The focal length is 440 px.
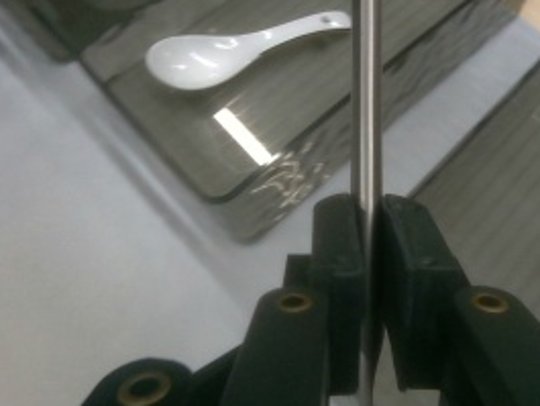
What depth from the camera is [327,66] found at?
0.29 metres

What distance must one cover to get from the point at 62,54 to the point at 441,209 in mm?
262

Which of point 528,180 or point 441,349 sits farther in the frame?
point 528,180

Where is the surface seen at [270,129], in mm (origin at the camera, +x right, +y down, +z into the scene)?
(1, -46, 278)

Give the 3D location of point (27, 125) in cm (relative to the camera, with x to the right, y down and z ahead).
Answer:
(-15.2, -4.9, 30.0)

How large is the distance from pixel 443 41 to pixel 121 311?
0.23 metres

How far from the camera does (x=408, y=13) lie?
0.981ft

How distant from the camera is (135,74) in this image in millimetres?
303

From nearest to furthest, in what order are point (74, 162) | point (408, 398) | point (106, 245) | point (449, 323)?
point (449, 323) → point (408, 398) → point (106, 245) → point (74, 162)

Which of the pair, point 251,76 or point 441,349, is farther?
point 251,76

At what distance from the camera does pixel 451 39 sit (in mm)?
231

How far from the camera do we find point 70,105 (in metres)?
0.30

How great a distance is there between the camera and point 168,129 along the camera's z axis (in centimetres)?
28.6

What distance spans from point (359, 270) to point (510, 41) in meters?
0.29

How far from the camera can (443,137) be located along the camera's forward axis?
0.872 feet

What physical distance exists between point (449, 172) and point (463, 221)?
0.03 meters

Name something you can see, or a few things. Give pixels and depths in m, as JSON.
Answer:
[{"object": "slim silver metal knife", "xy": [365, 78], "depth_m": 0.089}]

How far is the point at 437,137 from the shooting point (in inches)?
10.48
